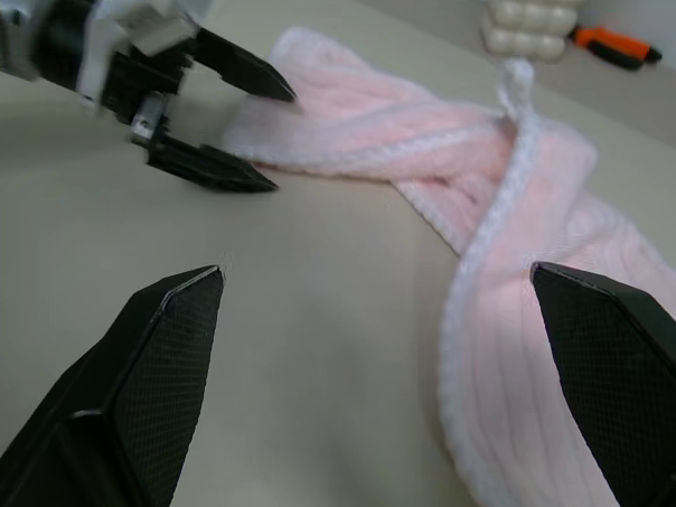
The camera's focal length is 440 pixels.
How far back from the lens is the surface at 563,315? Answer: About 89 millimetres
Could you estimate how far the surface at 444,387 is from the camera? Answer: About 177 millimetres
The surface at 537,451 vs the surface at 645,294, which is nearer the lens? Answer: The surface at 645,294
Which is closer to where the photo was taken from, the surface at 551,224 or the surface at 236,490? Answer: The surface at 236,490
